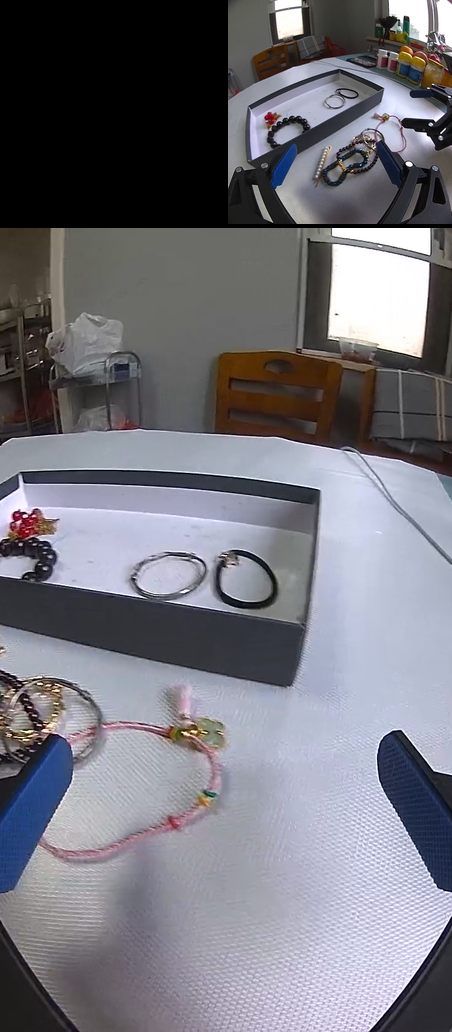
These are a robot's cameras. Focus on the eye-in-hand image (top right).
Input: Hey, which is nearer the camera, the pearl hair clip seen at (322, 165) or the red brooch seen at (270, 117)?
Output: The pearl hair clip.
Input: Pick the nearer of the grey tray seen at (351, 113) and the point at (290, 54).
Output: The grey tray seen at (351, 113).
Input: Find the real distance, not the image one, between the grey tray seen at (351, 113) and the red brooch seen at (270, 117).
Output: About 0.170 m.
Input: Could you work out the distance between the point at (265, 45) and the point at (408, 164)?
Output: About 1.367 m.
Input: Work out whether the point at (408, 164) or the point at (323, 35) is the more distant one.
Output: The point at (323, 35).
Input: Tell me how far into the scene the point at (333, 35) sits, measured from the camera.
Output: About 1.089 m.
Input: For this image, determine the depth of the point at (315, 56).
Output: About 1.040 m.
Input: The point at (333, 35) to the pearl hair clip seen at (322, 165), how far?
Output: About 1.418 m.
